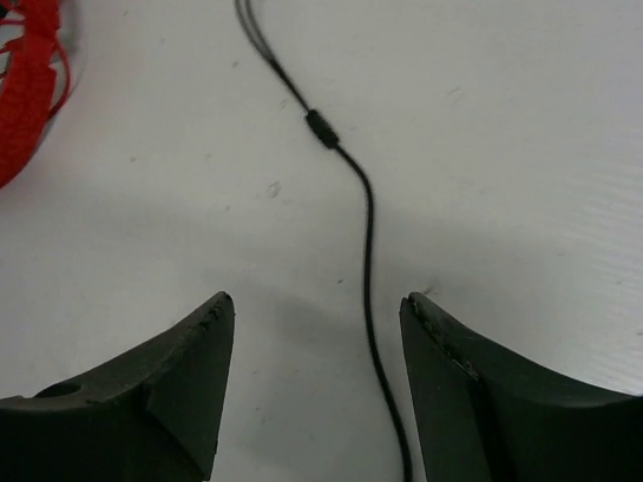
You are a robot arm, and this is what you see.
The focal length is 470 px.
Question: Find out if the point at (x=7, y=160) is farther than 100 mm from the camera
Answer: Yes

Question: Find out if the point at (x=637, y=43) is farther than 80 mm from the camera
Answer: Yes

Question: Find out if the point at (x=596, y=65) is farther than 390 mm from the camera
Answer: No

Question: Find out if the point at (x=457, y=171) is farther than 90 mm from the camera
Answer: Yes

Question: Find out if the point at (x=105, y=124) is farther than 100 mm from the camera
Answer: Yes

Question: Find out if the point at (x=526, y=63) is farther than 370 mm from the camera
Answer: No

